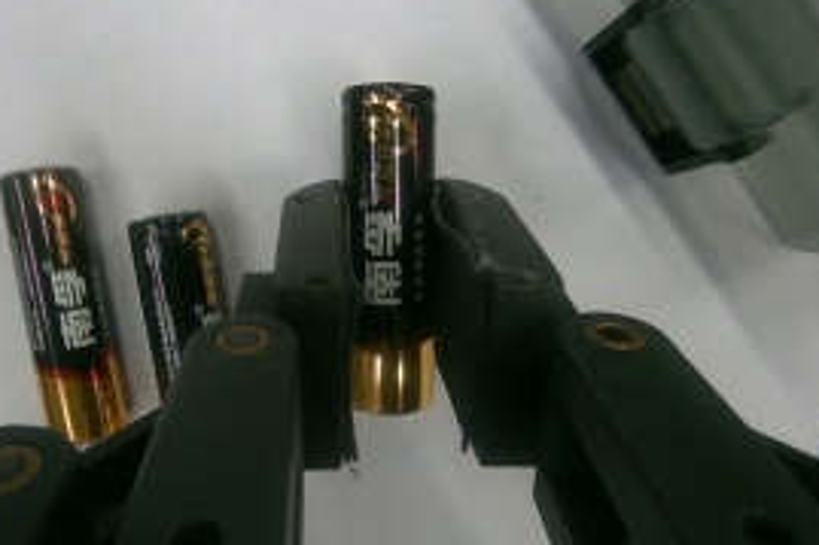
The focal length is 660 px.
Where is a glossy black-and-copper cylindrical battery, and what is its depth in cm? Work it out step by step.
Pixel: (388, 108)
Edges: (388, 83), (388, 412)
Apparent span = 412 − 83 = 329 px
True span ≈ 4.8 cm
Depth = focal length × true span / apparent span = 660 × 4.8 / 329 = 9.6 cm
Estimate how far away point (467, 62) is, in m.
0.119
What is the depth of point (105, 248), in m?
0.125
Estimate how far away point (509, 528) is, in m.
0.122
